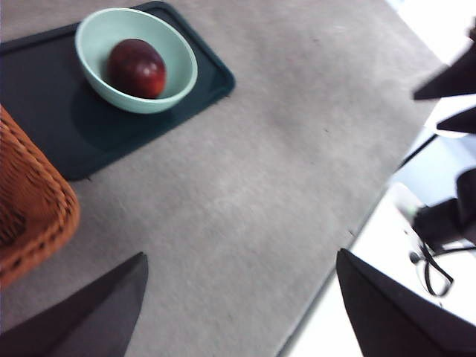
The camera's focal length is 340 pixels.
<question>how far left or right do the fingers have to go to be in line with the bowl located at (108, 26)
(Unit: mm)</question>
<answer>Looks like 150mm to the left.</answer>
<question>Which way, and how far, should the hand shift sideways to be centered on the apple located at (136, 66)? (Unit: mm)</question>
<answer>Should be 112mm to the left.</answer>
<question>Would moving the gripper 750mm in its pointing direction leave it still before the bowl located at (108, 26)? Answer yes or no.</question>
<answer>no</answer>
<question>Left/right offset of the brown wicker basket located at (39, 204) with respect to the end effector? (Unit: mm)</question>
<answer>It comes to 161mm to the left.</answer>
<question>How far ahead of the fingertips, along the gripper's axis, is the brown wicker basket located at (39, 204)? (Unit: mm)</question>
<answer>Approx. 138mm.</answer>
<question>Give me the range from the camera to the apple located at (136, 66). (Unit: mm)</question>
<answer>Close to 350mm.</answer>
<question>For alignment with the apple located at (136, 66), how much vertical motion in the tool frame does the gripper need? (Unit: mm)</question>
<answer>I'd say 57mm up.</answer>
